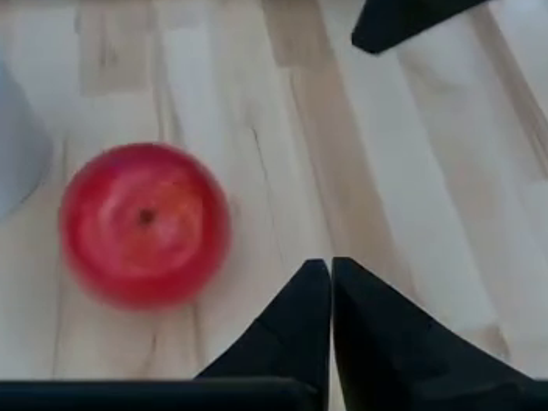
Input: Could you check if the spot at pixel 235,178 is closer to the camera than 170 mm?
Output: No.
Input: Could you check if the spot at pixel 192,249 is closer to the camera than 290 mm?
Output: Yes.
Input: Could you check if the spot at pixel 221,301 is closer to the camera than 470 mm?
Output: Yes.
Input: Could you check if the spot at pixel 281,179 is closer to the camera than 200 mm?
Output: No.
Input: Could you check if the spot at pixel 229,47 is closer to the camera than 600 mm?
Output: Yes.
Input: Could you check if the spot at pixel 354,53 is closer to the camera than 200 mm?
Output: No.
